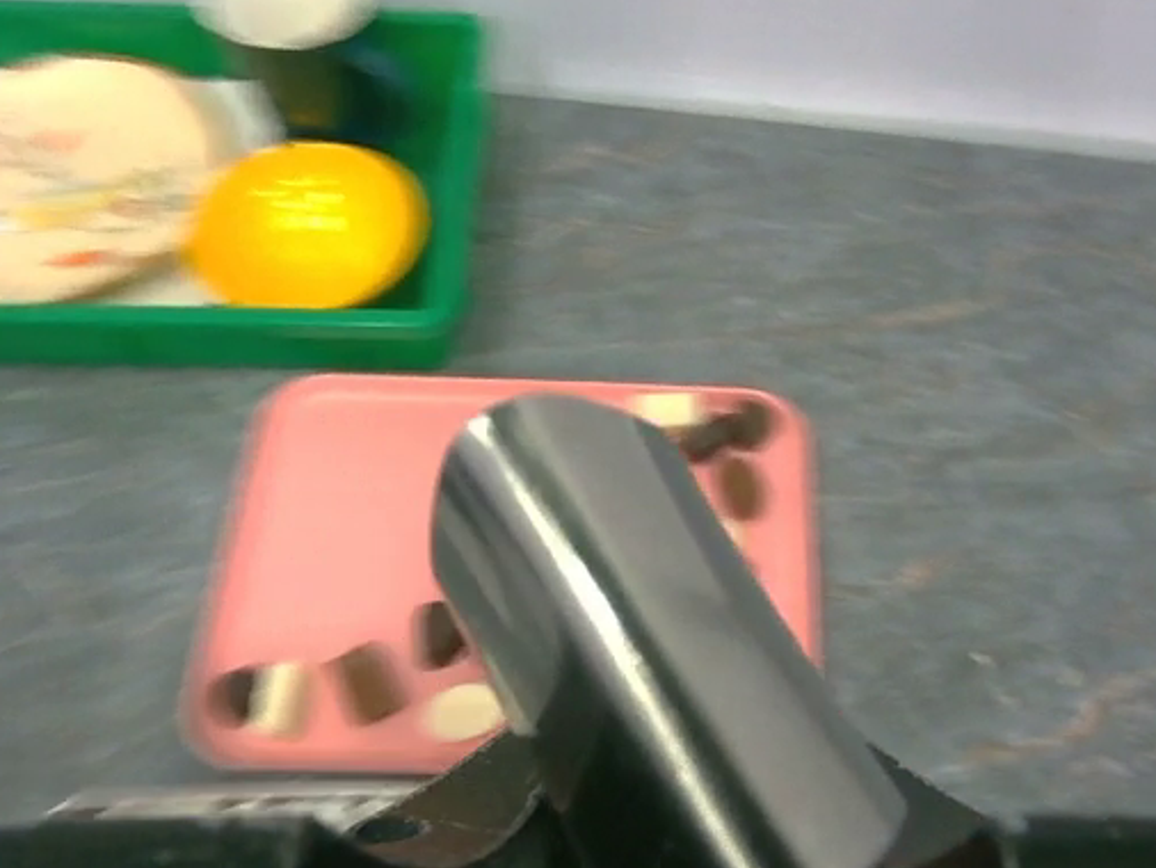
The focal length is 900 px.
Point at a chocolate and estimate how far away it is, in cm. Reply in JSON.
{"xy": [439, 640], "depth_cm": 44.4}
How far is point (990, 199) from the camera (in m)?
0.60
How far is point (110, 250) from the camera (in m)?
0.52
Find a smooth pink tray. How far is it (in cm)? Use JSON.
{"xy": [323, 574], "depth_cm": 46.9}
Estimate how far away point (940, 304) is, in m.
0.56
